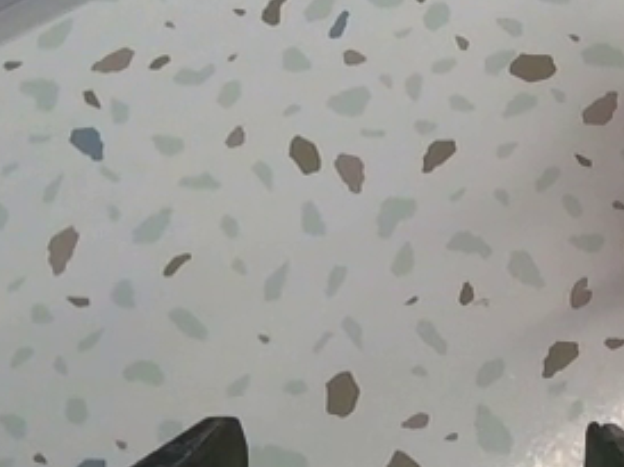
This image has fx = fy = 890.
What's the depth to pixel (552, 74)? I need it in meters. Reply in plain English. The distance between the lens and pixel (552, 74) is 0.404 m.
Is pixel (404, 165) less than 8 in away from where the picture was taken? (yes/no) no
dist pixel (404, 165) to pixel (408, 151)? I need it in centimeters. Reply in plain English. The segment joining pixel (404, 165) and pixel (408, 151) has a length of 0.7 cm.
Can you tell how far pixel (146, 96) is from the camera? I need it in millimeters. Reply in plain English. From the lens, pixel (146, 96) is about 441 mm away.
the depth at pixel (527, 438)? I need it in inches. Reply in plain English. The distance from the camera to pixel (527, 438) is 13.6 in.
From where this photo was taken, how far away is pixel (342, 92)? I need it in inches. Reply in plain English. Along the camera's viewing axis, pixel (342, 92) is 16.6 in out.
